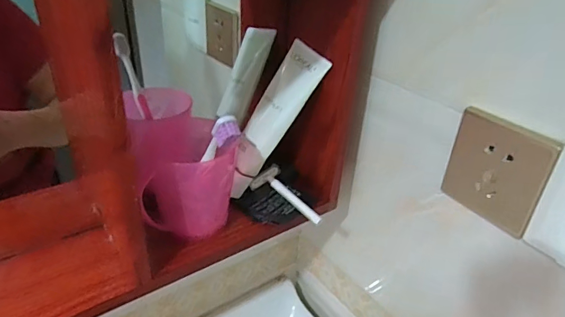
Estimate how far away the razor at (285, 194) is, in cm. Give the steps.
Edge pixels: (269, 167), (317, 224)
Actual size across the line of sight ~ 8.5 cm
Apparent size = sqrt((317 - 269)**2 + (224 - 167)**2) = 75 px
Focal length ~ 420 px
Depth = focal length * actual size / apparent size = 420 * 8.5 / 75 = 47.6 cm
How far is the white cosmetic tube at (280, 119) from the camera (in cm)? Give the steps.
Edge pixels: (325, 57), (230, 194)
Actual size across the line of sight ~ 18.6 cm
Apparent size = sqrt((325 - 230)**2 + (194 - 57)**2) = 167 px
Depth = focal length * actual size / apparent size = 420 * 18.6 / 167 = 46.8 cm
